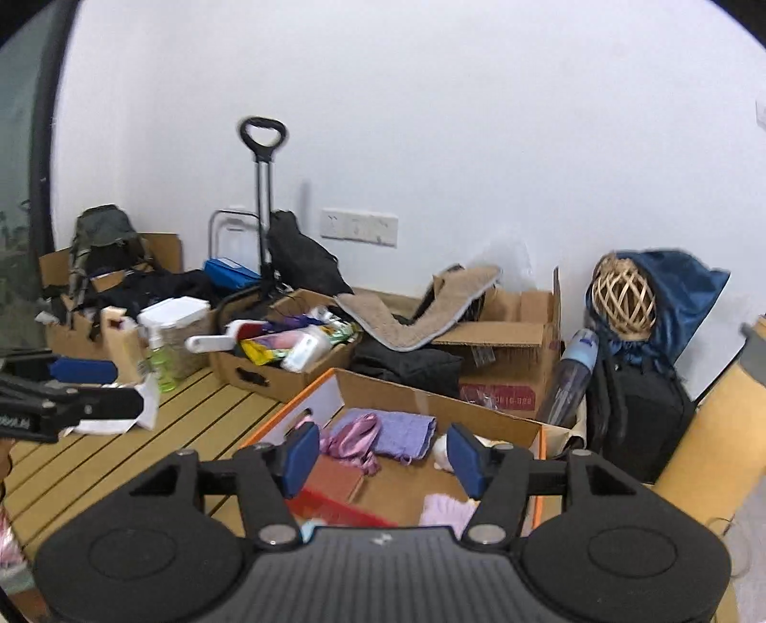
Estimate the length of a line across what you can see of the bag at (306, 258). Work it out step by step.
Real size ≈ 14.2 cm
Opposite edges: (282, 282), (320, 245)
Apparent size = √((320 − 282)² + (282 − 245)²) = 53 px
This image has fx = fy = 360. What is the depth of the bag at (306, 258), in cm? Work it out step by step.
Distance from the camera = focal length × real size / apparent size = 360 × 14.2 / 53 = 96.5 cm
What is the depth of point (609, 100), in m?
0.627
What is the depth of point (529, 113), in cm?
73.2
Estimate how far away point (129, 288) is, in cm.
88.2
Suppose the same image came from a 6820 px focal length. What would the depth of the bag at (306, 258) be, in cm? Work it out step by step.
Distance from the camera = focal length × real size / apparent size = 6820 × 14.2 / 53 = 1827.2 cm
